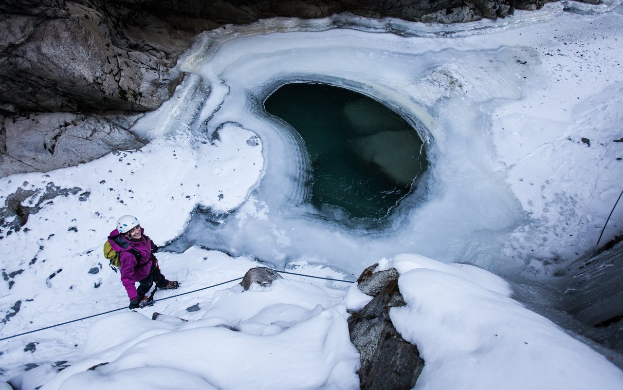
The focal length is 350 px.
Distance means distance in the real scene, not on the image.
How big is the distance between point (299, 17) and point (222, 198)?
5492 millimetres

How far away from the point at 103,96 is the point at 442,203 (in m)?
5.72

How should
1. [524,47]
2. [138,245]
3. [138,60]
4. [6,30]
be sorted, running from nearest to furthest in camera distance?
[138,245], [6,30], [138,60], [524,47]

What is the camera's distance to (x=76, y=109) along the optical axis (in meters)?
5.78

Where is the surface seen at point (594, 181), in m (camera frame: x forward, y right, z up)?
(5.29, 4.27, 0.20)

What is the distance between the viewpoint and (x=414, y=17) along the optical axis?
29.0 ft

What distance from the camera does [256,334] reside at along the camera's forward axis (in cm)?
300

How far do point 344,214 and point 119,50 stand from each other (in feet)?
15.9

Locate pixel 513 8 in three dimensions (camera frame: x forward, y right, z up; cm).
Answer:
(940, 543, 502)

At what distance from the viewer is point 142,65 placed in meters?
6.42

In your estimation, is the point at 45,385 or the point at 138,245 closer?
the point at 45,385

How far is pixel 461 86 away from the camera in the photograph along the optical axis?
7301 millimetres

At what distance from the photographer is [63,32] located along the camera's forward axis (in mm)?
5215

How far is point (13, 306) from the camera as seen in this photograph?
422cm

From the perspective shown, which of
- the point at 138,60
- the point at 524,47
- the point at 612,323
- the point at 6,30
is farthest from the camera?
the point at 524,47

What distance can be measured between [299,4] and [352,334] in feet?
26.1

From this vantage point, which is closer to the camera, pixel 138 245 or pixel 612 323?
pixel 612 323

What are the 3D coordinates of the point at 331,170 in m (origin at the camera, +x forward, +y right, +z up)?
(6.16, 0.35, 0.43)

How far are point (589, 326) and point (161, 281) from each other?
13.9ft

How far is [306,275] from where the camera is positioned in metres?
4.60

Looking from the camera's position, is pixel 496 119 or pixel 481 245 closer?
pixel 481 245

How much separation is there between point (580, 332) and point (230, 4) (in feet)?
28.1

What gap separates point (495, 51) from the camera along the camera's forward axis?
829 centimetres
